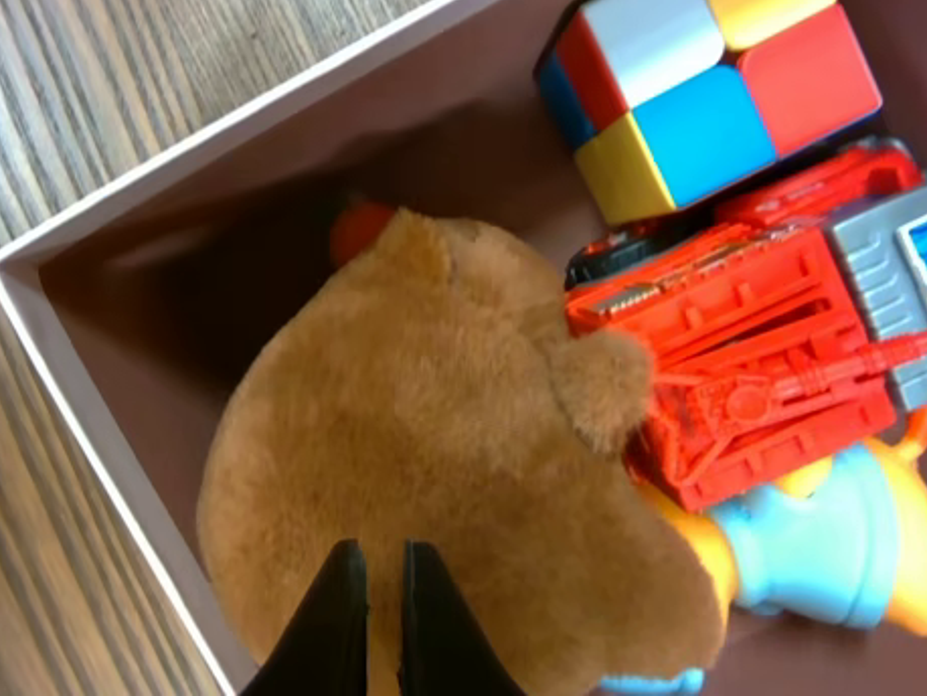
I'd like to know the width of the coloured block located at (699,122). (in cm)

I'd estimate 2.4 cm.

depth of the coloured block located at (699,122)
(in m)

Somewhere near 0.144 m.

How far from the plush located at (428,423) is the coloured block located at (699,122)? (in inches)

Roughly 3.6 in in a straight line.

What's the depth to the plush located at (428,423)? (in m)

I'd estimate 0.119 m.

